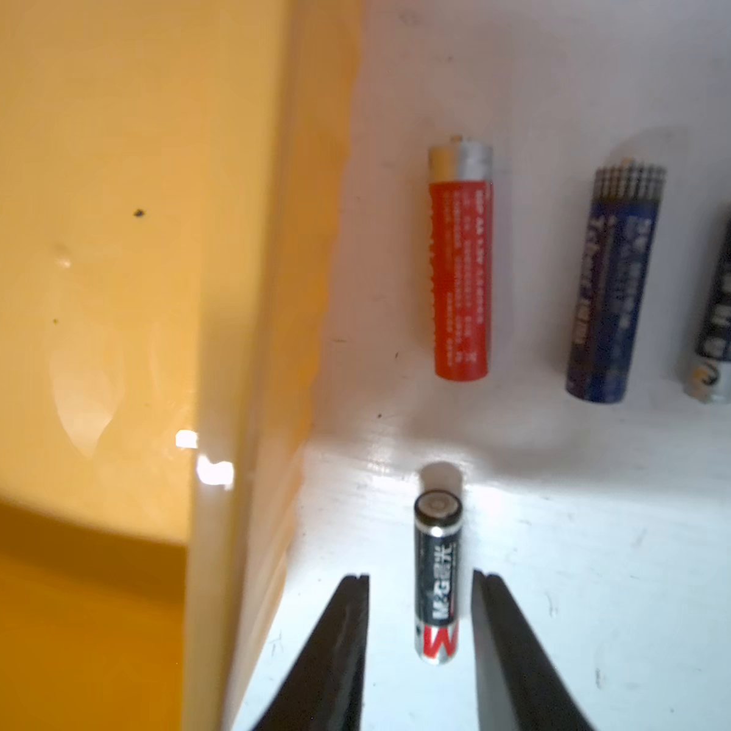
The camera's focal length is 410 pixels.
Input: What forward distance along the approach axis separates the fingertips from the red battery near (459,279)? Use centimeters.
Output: 2.3
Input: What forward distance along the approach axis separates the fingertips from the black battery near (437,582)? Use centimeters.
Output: 1.2
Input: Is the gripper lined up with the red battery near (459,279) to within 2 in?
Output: No
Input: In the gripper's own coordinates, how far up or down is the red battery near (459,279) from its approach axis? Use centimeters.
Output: up: 6.4
